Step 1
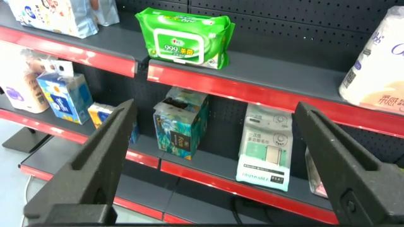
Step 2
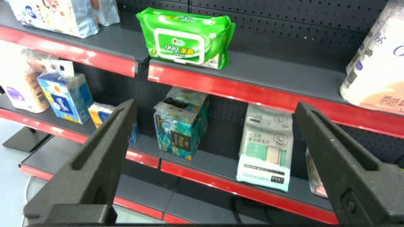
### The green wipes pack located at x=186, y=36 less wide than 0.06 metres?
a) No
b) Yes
a

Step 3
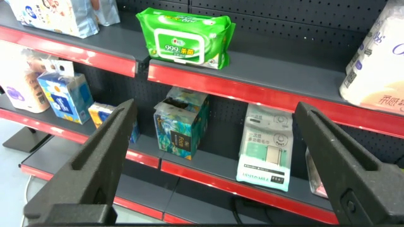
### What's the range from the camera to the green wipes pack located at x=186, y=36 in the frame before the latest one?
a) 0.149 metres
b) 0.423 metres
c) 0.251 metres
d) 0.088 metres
b

